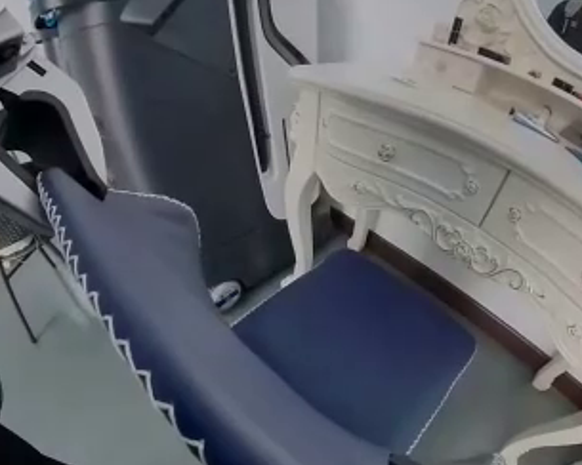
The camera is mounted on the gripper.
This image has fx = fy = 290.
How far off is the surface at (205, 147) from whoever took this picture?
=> roughly 0.776m
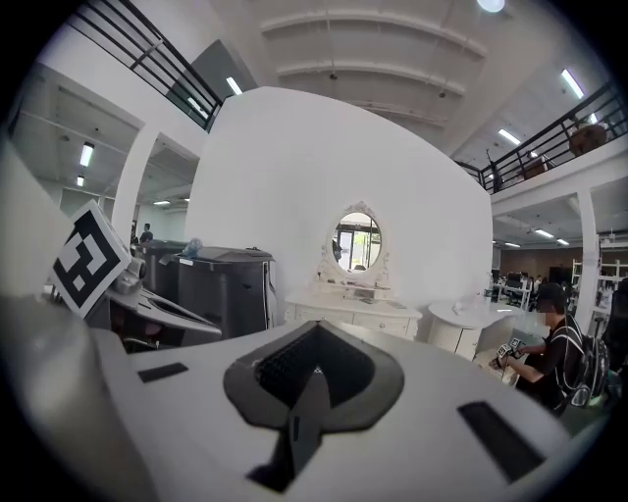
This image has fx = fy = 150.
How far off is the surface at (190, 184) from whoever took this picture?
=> roughly 2.123m
